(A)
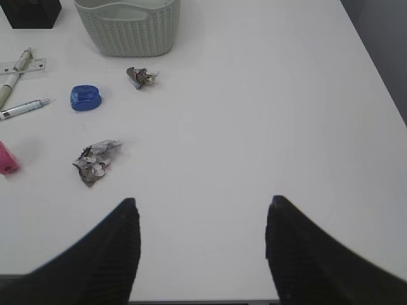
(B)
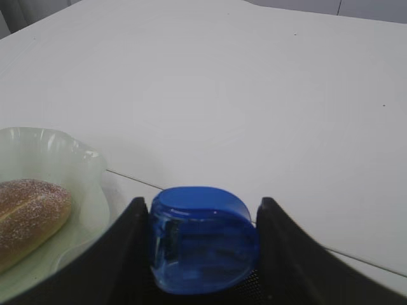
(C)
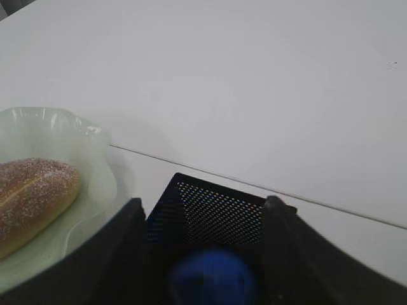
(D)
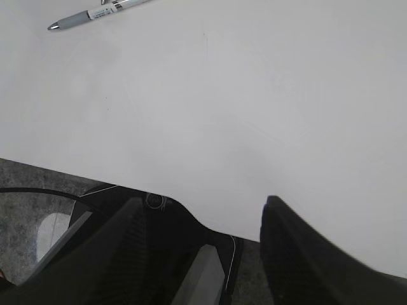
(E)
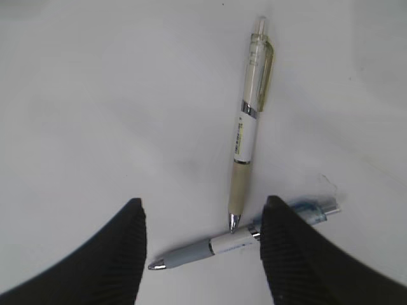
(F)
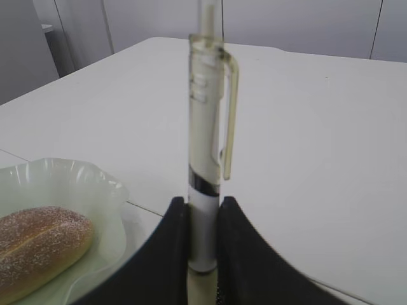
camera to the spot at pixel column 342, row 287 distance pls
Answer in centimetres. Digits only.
26.6

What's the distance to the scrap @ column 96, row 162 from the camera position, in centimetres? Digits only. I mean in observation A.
38.0

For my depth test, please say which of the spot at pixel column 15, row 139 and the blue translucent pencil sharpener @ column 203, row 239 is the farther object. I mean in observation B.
spot at pixel column 15, row 139

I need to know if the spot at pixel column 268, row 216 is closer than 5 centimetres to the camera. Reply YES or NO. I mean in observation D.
NO.

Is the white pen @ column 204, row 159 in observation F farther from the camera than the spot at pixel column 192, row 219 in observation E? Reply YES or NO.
NO.

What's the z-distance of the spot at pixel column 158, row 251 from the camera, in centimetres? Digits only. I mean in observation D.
78.4

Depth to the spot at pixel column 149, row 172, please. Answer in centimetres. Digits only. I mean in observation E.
24.0

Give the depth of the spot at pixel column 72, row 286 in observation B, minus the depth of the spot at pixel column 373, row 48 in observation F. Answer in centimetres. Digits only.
-65.9

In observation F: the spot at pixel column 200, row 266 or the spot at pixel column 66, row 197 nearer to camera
spot at pixel column 200, row 266

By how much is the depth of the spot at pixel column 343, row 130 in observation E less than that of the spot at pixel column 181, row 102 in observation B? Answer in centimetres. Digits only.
25.0

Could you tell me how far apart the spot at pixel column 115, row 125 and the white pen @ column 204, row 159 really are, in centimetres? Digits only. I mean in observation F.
46.2

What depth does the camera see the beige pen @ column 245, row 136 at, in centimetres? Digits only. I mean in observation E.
21.2

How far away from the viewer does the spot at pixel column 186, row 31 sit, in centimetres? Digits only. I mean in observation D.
36.9

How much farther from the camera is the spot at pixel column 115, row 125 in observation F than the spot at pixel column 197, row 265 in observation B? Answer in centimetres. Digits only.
42.9

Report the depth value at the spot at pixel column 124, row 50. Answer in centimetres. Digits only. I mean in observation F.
90.0

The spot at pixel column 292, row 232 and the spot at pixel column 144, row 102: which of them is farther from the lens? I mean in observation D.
spot at pixel column 144, row 102

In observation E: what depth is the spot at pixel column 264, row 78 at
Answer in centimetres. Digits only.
20.7

